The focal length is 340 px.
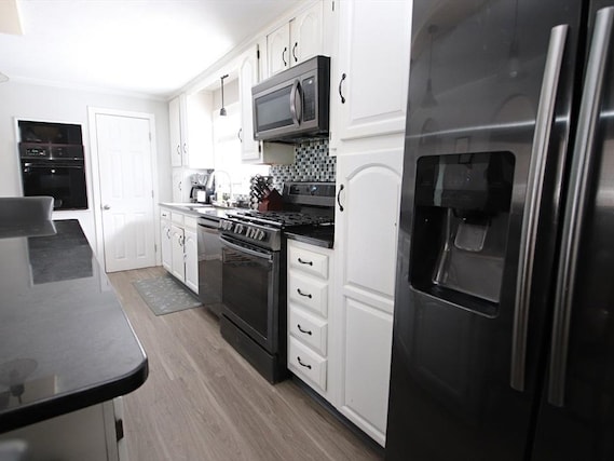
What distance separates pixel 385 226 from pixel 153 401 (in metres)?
1.61

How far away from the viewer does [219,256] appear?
2.68 metres

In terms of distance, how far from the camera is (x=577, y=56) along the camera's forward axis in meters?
0.71

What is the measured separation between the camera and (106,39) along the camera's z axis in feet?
8.71

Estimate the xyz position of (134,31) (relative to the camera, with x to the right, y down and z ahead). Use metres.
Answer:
(-1.30, -1.49, 2.53)

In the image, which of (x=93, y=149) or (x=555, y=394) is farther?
(x=93, y=149)

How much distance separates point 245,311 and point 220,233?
63cm

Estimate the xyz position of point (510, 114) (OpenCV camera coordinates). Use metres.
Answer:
(0.47, -0.27, 0.82)

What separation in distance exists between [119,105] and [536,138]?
15.8 feet

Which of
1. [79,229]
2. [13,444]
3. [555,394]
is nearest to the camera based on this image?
[13,444]

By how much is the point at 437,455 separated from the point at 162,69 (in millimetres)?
3799

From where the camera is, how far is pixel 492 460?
0.91 meters

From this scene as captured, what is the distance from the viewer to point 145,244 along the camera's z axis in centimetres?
466

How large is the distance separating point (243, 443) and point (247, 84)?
2.50 metres

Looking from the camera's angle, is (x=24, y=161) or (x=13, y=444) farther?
(x=24, y=161)

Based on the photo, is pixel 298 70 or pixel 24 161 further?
pixel 24 161

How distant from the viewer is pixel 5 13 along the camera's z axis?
7.32 feet

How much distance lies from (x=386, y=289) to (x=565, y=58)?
2.98ft

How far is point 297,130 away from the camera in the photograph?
2.15m

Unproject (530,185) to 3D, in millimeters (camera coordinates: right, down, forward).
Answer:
(485, -99, 766)

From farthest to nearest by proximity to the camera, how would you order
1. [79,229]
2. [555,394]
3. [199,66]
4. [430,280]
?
[199,66] > [79,229] > [430,280] > [555,394]

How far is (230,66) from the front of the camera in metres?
3.08

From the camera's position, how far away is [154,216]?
15.5ft
